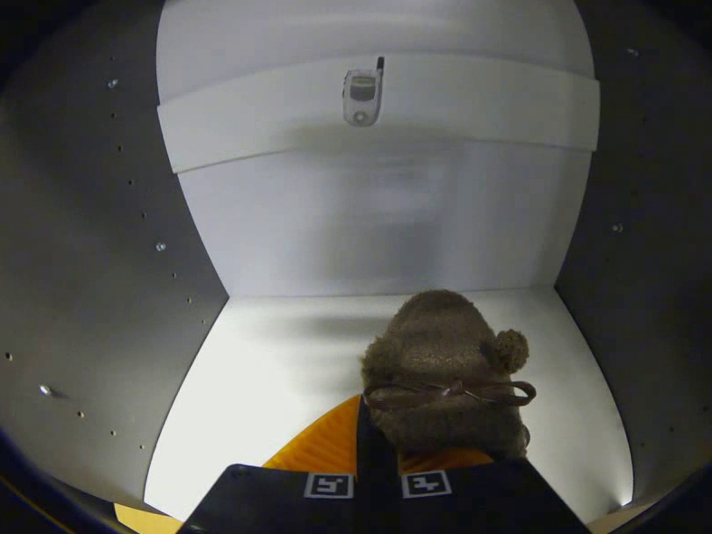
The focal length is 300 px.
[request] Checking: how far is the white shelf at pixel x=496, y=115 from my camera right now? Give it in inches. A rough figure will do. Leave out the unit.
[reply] 6
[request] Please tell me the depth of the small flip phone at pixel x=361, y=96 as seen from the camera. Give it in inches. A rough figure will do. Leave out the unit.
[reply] 6
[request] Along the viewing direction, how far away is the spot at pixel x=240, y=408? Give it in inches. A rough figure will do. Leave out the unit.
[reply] 7
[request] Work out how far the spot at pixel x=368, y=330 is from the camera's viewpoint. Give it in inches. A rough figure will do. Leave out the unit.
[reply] 9
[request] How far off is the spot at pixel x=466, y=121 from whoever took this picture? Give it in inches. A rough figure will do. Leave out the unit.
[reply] 6
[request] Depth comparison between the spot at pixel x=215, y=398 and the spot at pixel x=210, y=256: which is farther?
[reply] spot at pixel x=210, y=256
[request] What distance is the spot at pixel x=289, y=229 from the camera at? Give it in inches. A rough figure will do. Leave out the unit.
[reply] 9
